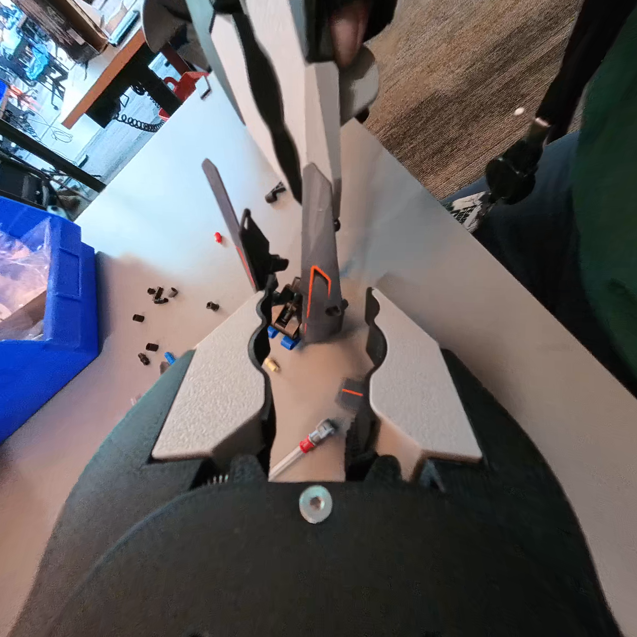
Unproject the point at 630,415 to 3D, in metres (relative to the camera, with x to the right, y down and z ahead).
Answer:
(0.124, 0.038, 0.106)

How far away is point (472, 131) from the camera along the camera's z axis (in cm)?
98.7

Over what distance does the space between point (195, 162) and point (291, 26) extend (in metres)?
0.283

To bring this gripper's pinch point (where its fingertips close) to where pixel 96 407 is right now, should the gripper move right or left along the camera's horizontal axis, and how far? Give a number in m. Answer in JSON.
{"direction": "left", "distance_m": 0.229}

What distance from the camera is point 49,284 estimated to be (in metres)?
0.290

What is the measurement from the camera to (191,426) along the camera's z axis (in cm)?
6.7

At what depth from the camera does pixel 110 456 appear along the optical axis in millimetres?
61

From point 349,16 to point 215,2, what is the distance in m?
0.065

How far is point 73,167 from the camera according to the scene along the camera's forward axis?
109.8 centimetres

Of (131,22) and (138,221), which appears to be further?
(131,22)

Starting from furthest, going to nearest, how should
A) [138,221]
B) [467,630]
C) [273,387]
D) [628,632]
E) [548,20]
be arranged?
[548,20] > [138,221] > [273,387] > [628,632] > [467,630]

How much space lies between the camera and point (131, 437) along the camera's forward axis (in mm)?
64

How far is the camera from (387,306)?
0.375ft

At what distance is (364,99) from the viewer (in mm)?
134

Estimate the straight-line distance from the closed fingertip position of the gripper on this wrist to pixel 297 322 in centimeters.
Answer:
3.1

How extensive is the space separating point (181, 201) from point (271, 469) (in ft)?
1.008

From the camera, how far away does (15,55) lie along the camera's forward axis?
3632mm

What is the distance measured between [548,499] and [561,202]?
0.269 metres

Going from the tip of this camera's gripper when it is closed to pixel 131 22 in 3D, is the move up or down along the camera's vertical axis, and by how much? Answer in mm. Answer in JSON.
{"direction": "up", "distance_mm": 1100}

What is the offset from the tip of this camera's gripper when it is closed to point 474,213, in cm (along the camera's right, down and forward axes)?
(15.0, -8.5, 10.5)

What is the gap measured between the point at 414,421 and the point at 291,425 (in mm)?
119

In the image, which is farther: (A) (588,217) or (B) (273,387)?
(B) (273,387)

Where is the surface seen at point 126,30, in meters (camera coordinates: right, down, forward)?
(-0.730, -1.099, 1.018)

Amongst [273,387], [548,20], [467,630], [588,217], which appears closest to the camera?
[467,630]

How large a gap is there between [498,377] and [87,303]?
407 millimetres

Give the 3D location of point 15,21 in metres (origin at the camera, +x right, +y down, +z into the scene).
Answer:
(-3.959, -3.890, 3.495)

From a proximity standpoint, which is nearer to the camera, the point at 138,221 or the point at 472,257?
the point at 472,257
